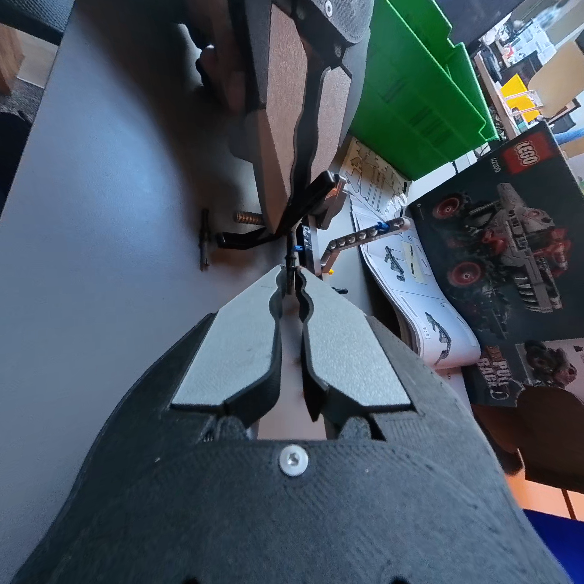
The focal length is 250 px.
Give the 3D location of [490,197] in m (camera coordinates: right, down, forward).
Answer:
(0.215, -0.102, 0.264)

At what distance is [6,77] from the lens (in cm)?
73.9

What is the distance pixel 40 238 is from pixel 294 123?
139mm

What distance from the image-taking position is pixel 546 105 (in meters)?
1.488

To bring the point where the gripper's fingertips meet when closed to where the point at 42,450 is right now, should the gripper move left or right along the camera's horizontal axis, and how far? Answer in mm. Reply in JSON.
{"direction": "left", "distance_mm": 99}

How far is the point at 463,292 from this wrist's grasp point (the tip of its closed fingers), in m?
0.239

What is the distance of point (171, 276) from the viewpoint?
14.5cm

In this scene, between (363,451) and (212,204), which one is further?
(212,204)

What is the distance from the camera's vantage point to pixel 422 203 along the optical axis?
1.073 feet

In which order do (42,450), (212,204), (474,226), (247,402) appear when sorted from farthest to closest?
1. (474,226)
2. (212,204)
3. (42,450)
4. (247,402)

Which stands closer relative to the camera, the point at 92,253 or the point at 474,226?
the point at 92,253

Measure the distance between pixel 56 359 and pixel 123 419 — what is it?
7.8 centimetres

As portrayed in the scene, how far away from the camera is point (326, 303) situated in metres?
0.103

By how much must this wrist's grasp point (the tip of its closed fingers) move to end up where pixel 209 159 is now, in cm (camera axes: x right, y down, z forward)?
(-6.2, -8.6, 3.1)

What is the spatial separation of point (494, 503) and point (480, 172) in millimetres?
332

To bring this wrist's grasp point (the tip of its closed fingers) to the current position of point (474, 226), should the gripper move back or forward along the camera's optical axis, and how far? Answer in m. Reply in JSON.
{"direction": "forward", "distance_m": 0.124}

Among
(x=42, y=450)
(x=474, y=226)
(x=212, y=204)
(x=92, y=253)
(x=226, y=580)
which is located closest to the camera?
(x=226, y=580)

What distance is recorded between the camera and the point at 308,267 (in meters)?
0.175

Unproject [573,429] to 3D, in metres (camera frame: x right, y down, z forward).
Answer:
(0.261, 0.128, 0.227)

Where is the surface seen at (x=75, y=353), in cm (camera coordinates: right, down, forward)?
(-9.9, 2.8, 11.2)

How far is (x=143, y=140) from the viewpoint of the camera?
16.0cm

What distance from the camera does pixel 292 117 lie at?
0.131 metres

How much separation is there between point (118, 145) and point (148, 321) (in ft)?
0.367

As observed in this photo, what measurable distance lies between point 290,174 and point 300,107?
3.4 centimetres

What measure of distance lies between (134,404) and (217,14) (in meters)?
0.189

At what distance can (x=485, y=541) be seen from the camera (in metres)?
0.040

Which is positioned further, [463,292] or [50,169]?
[463,292]
